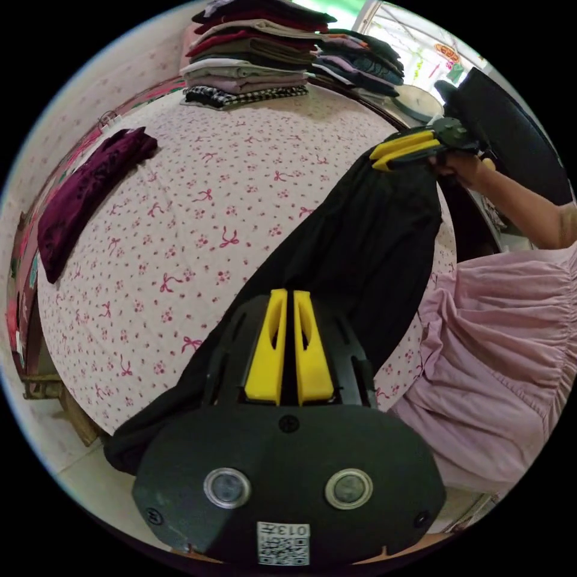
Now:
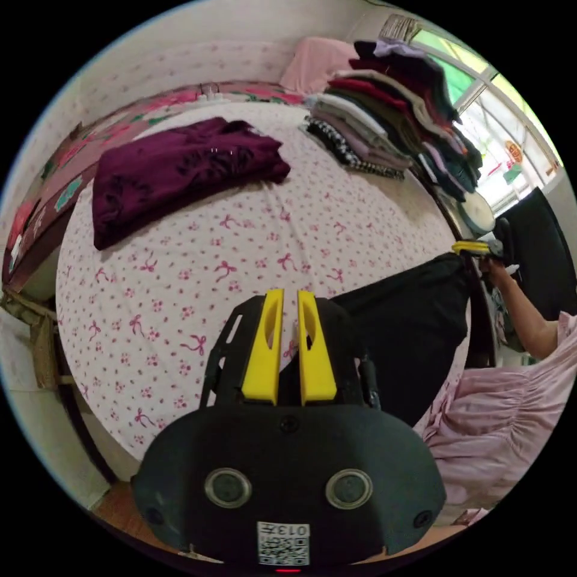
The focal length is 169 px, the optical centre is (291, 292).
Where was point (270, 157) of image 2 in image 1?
[132, 144]
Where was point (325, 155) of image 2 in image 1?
[203, 110]
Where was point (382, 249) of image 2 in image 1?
[268, 151]
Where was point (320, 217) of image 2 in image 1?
[188, 159]
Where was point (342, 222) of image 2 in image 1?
[213, 151]
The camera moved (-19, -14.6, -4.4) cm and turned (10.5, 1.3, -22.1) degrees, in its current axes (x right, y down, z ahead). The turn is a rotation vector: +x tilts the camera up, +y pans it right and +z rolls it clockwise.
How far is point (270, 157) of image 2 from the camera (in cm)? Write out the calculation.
Same point in image 1: (132, 144)
Lens distortion: too large to triangulate
Depth by eye ~ 31.6 cm
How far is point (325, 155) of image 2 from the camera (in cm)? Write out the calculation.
Same point in image 1: (203, 110)
Lens distortion: too large to triangulate
Depth by eye ~ 47.5 cm
